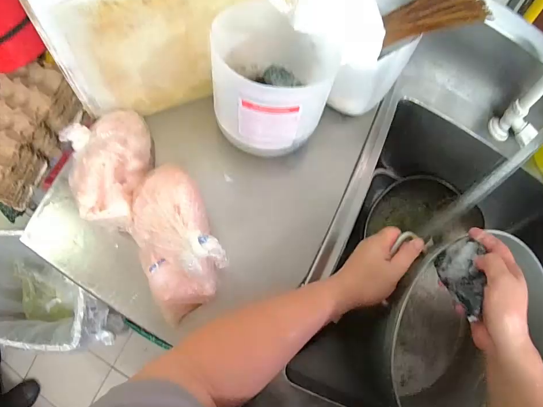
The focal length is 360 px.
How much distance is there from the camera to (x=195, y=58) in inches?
17.84

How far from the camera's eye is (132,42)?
0.380 metres

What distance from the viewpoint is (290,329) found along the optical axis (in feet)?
1.200

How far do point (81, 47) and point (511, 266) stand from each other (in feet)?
1.796

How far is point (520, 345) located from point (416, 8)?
439 millimetres

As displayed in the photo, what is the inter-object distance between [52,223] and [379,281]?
455 mm

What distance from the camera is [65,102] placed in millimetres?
558

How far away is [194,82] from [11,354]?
50.47 inches

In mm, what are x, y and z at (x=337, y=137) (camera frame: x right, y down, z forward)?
(105, -104, 547)

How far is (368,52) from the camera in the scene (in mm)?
436

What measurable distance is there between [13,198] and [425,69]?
32.06 inches

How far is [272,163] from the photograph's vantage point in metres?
0.526

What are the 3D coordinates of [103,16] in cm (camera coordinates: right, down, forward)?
(-18.4, -21.4, 32.5)

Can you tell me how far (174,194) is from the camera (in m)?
0.392

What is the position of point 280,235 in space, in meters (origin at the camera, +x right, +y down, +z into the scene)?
(0.012, 0.044, 0.481)

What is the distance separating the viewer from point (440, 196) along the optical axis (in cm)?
75.4

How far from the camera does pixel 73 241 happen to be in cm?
44.2

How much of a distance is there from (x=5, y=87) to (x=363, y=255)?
0.657 meters
